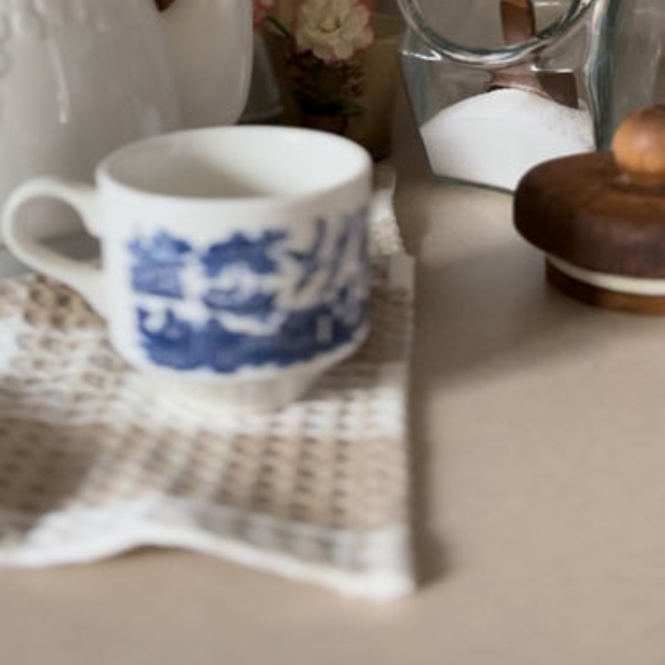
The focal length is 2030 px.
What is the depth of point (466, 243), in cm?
74.7
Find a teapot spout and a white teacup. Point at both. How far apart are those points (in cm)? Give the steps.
Teapot spout: pixel (220, 9), depth ≈ 73.4 cm
White teacup: pixel (221, 257), depth ≈ 58.9 cm
Offset across the image ≈ 7.7 cm
Depth offset = 73.4 − 58.9 = 14.5 cm
Total distance = √(offset across the image² + depth offset²) = √(7.7² + 14.5²) = 16.4 cm
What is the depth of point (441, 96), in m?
0.806
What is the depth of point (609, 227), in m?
0.665
